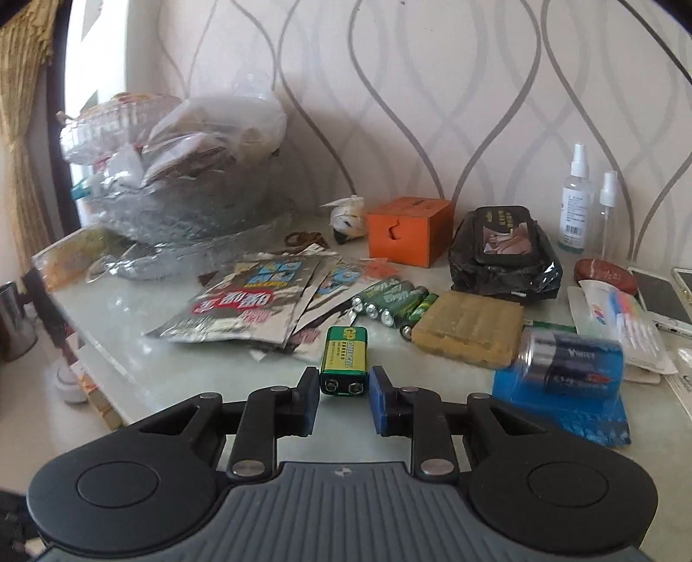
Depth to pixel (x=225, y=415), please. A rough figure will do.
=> 83 mm
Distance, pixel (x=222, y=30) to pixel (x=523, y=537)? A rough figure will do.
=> 715 mm
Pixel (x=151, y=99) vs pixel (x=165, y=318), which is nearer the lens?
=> Pixel (x=165, y=318)
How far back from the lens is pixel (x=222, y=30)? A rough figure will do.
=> 426 mm
